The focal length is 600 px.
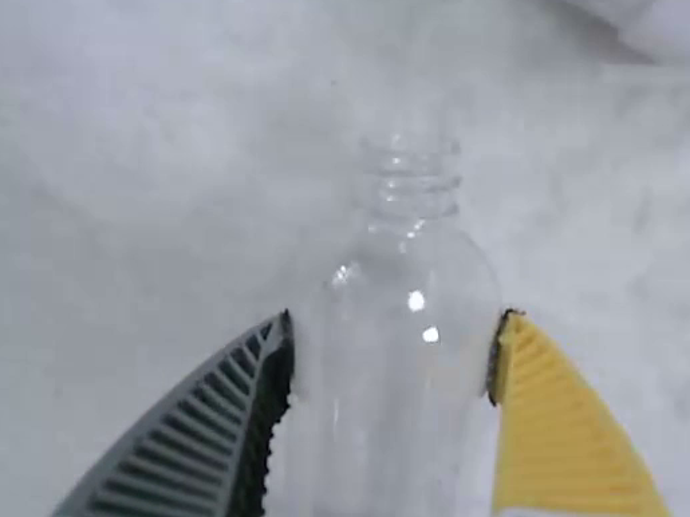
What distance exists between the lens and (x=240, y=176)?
0.475ft

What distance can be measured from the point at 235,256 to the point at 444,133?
59mm

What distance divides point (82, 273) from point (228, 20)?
0.073 meters

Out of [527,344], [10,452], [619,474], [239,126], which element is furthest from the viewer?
[10,452]

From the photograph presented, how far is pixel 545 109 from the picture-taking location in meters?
0.136

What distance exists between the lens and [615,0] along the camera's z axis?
0.400ft

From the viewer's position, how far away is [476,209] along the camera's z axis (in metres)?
0.143

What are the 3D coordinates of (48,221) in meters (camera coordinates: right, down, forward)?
(-0.073, -0.009, 0.151)

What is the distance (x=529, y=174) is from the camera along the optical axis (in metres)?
0.140

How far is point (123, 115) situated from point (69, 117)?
13 millimetres

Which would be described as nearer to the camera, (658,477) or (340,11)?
(340,11)

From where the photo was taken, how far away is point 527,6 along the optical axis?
130mm

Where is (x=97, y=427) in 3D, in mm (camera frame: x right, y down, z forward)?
(-66, 45, 165)

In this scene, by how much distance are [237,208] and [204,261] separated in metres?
0.016

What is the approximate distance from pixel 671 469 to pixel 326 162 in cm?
11.7

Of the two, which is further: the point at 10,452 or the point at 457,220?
the point at 10,452

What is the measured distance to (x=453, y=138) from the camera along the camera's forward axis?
0.455ft

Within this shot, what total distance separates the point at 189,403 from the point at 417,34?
0.091m

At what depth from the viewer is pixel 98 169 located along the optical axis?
0.147 meters

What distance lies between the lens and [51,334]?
0.522 feet

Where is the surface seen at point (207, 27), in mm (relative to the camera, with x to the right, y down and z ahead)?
(-31, -52, 136)

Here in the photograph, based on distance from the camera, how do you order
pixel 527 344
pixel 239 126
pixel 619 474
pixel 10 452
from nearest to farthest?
pixel 619 474, pixel 527 344, pixel 239 126, pixel 10 452
